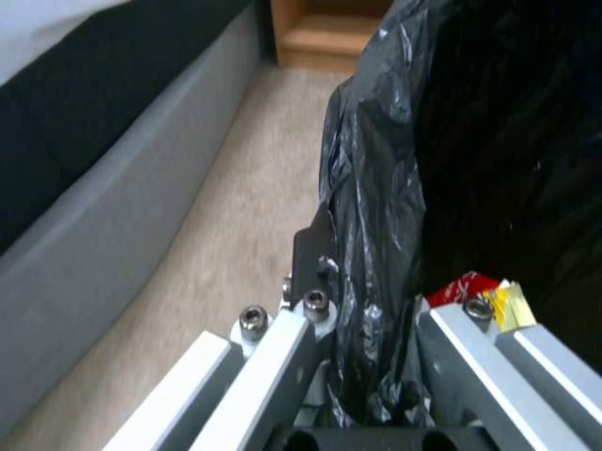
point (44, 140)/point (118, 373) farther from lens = Point (118, 373)
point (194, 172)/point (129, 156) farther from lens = Point (194, 172)
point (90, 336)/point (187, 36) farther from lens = Point (187, 36)
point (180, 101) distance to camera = 0.588 m
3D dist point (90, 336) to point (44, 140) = 0.231 m
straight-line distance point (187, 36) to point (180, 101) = 0.097 m
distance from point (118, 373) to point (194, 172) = 0.327 m
